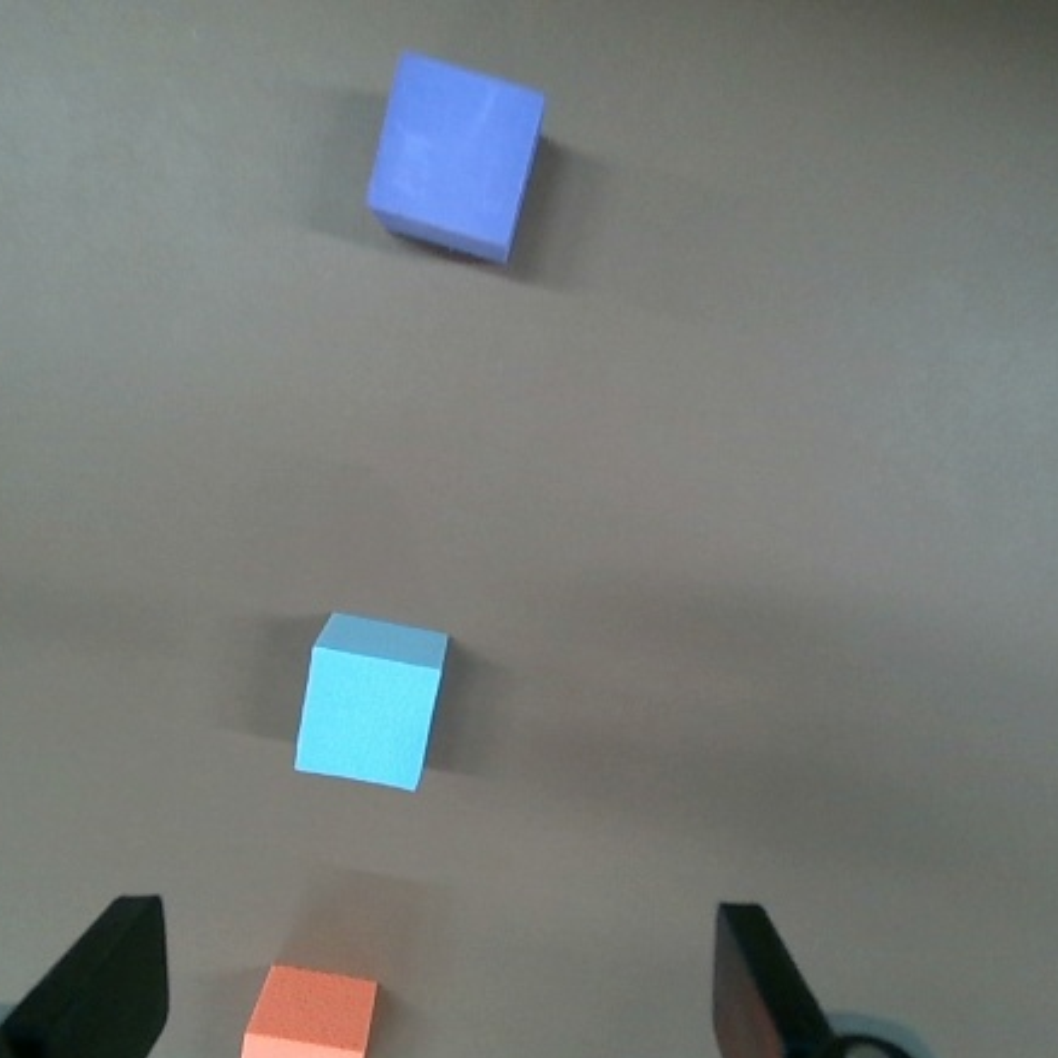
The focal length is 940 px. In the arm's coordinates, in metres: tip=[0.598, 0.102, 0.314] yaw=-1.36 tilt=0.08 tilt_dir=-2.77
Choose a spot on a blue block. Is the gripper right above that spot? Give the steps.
Blue block: pixel (460, 134)
Where the gripper would land: (475, 581)
Error right in the picture ≈ -0.002 m
Error up in the picture ≈ 0.196 m
Picture right, in the arm's axes = (cos(yaw), sin(yaw)) = (cos(-1.36), sin(-1.36)) = (0.209, -0.978)
Picture up, in the arm's axes = (-sin(yaw), cos(yaw)) = (0.978, 0.209)
Move = error right · picture right + error up · picture up = -0.002 · (0.209, -0.978) + 0.196 · (0.978, 0.209) = (0.191, 0.043) m
Goal = tip + move = (0.598, 0.102) + (0.191, 0.043) = (0.789, 0.145) m
Length of the move = √(0.191² + 0.043²) = 0.196 m
Lined up (within 0.02 m)? 0.196 ≥ 0.02, so no
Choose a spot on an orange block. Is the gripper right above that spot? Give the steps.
Orange block: pixel (307, 1032)
Where the gripper would land: (475, 581)
Error right in the picture ≈ -0.089 m
Error up in the picture ≈ -0.226 m
Picture right, in the arm's axes = (cos(yaw), sin(yaw)) = (cos(-1.36), sin(-1.36)) = (0.209, -0.978)
Picture up, in the arm's axes = (-sin(yaw), cos(yaw)) = (0.978, 0.209)
Move = error right · picture right + error up · picture up = -0.089 · (0.209, -0.978) + (-0.226) · (0.978, 0.209) = (-0.240, 0.040) m
Goal = tip + move = (0.598, 0.102) + (-0.240, 0.040) = (0.358, 0.142) m
Length of the move = √((-0.240)² + 0.040²) = 0.243 m
Lined up (within 0.02 m)? 0.243 ≥ 0.02, so no
